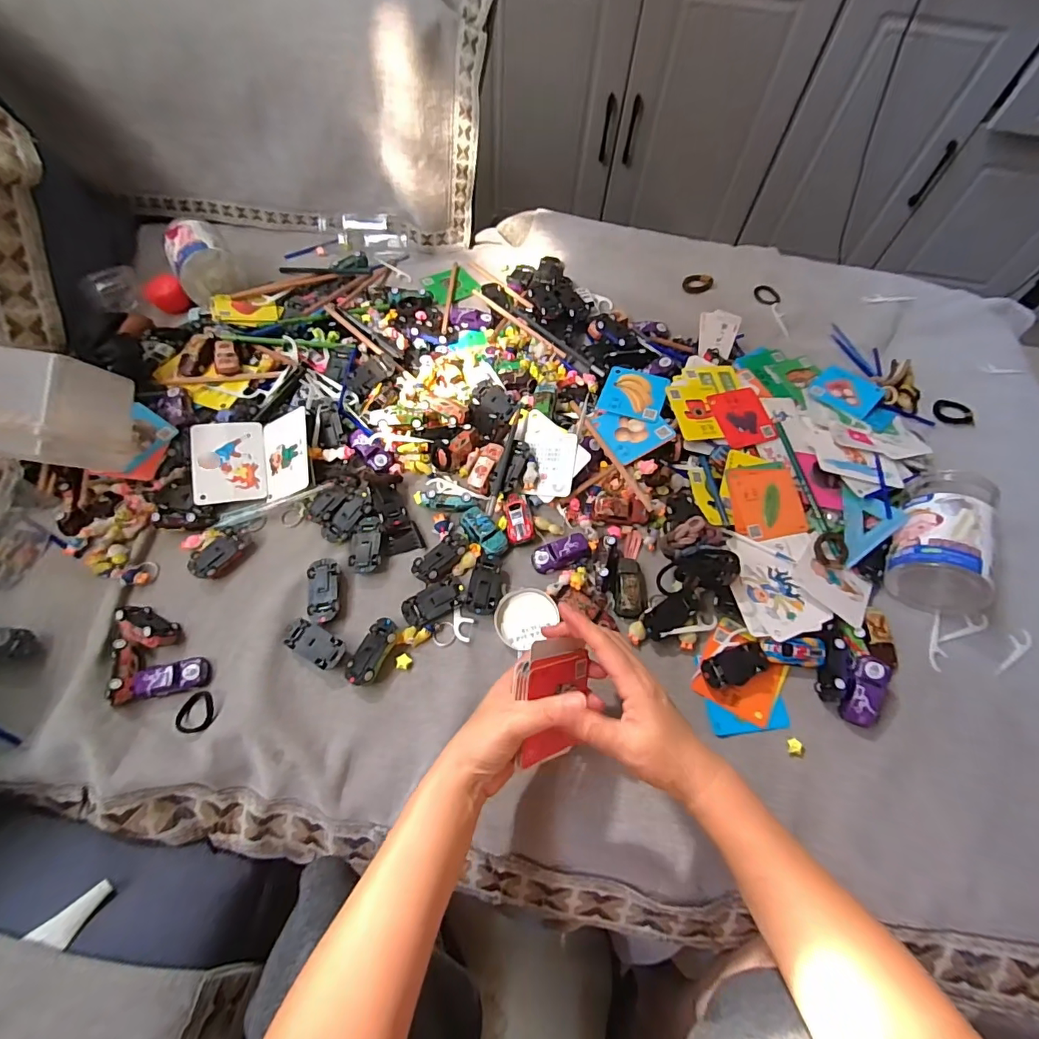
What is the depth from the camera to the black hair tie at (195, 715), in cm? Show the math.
Opposite edges: (196, 691), (196, 734)
Actual size parallel to the image plane ≈ 4.0 cm
Size in the image = 734 - 691 = 43 px
Focal length ≈ 490 px
Depth = focal length · actual size / size in the image = 490 · 4.0 / 43 = 45.6 cm
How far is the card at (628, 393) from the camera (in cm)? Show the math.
Opposite edges: (601, 389), (665, 402)
Actual size parallel to the image plane ≈ 8.1 cm
Size in the image = √((665 - 601)² + (402 - 389)²) = 65 px
Depth = focal length · actual size / size in the image = 490 · 8.1 / 65 = 61.1 cm
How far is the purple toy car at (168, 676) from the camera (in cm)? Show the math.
Opposite edges: (132, 687), (213, 671)
Actual size parallel to the image plane ≈ 7.9 cm
Size in the image = √((213 - 132)² + (687 - 671)²) = 83 px
Depth = focal length · actual size / size in the image = 490 · 7.9 / 83 = 46.6 cm
